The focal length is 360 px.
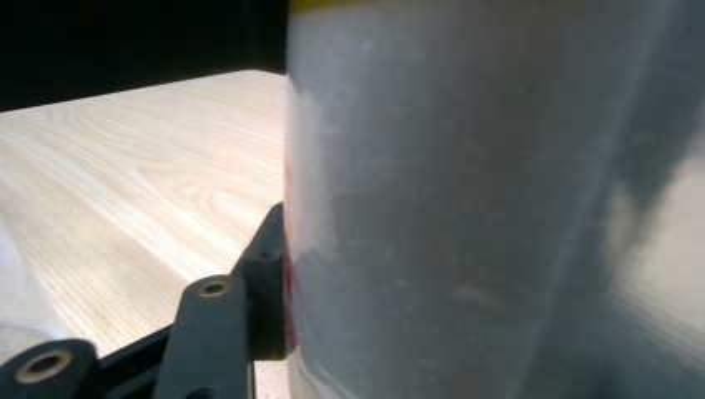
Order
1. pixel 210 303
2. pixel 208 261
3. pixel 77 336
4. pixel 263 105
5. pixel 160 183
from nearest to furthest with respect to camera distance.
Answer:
1. pixel 210 303
2. pixel 77 336
3. pixel 208 261
4. pixel 160 183
5. pixel 263 105

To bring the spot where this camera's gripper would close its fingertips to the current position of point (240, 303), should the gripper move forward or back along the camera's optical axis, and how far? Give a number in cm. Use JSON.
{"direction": "back", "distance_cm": 4.7}

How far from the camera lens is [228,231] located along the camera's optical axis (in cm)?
23.5

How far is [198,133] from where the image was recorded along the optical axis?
1.273 feet

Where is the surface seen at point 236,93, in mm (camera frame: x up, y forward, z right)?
(152, 520, -165)

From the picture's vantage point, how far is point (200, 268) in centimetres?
20.4

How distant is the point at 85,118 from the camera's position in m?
0.431

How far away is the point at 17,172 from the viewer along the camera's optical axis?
1.019 feet

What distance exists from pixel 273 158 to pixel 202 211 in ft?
0.315

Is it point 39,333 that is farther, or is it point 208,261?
point 208,261

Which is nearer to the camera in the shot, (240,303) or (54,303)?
(240,303)

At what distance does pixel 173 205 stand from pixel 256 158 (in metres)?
0.092

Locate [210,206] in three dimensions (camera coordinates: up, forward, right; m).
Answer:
(-0.005, 0.262, -0.102)

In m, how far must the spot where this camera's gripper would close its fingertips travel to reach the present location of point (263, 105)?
0.403

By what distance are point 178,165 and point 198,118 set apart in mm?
126

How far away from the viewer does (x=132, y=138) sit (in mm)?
376

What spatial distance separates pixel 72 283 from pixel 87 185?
129 millimetres

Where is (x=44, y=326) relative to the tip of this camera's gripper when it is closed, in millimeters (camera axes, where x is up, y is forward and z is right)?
(-53, 55, -153)

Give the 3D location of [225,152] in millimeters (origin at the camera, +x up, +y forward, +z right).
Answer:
(45, 345, -121)

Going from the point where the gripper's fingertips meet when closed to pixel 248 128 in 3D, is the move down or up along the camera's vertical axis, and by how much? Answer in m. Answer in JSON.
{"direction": "up", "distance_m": 0.084}

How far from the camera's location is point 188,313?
0.061 metres

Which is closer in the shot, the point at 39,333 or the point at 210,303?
the point at 210,303

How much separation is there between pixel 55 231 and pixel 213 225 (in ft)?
0.339

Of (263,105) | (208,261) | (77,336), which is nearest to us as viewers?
(77,336)

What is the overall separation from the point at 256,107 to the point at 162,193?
224mm

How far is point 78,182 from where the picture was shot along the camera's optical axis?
29.5 centimetres

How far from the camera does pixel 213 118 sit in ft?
1.399
